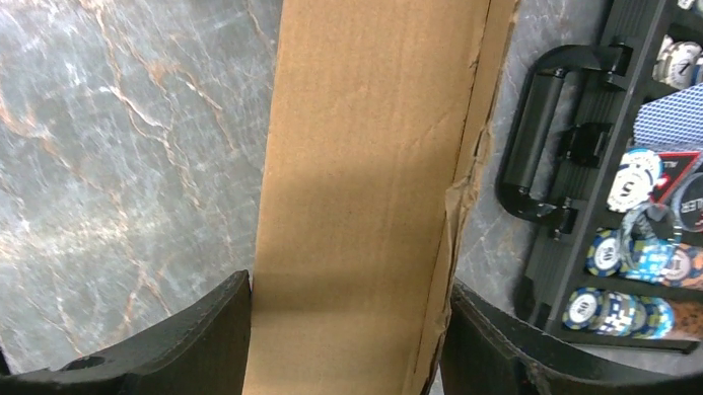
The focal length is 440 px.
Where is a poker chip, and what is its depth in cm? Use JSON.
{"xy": [584, 302], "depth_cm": 36.6}
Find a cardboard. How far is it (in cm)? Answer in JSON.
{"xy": [393, 49], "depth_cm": 12.5}
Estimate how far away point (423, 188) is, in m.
0.136
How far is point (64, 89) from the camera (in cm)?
26.3
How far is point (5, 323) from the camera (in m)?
0.286
